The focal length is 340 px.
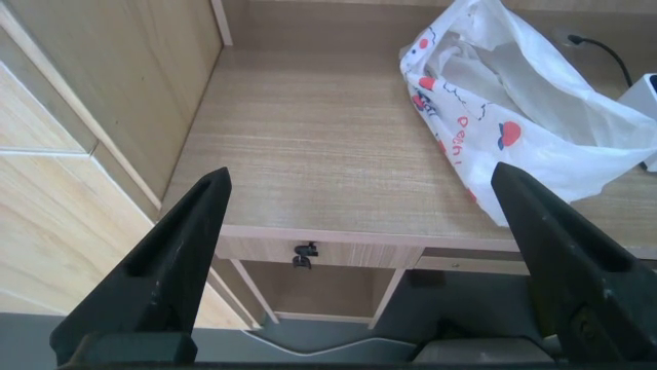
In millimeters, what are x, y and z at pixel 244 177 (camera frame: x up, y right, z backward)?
(17, -98, -395)

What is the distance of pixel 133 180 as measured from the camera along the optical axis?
1.106 feet

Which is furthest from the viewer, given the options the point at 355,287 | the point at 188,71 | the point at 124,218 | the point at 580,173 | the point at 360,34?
the point at 355,287

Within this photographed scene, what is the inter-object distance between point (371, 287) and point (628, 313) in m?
0.856

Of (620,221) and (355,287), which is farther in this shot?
(355,287)

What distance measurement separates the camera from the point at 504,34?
0.464 m

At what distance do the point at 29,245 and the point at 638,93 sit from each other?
0.811m

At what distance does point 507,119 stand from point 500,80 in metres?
0.193

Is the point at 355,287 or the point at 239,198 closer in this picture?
the point at 239,198

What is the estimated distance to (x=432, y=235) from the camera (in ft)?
1.178

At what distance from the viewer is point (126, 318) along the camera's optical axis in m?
0.070

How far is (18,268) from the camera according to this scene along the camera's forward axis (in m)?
0.538

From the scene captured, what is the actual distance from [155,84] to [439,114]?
1.060 feet

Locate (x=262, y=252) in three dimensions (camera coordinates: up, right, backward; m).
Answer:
(-0.081, -0.089, -0.451)

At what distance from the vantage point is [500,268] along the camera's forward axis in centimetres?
46.8

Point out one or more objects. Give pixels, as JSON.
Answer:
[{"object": "bag", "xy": [524, 113]}]

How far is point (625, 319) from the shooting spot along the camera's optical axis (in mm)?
70

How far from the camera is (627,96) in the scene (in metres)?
0.425
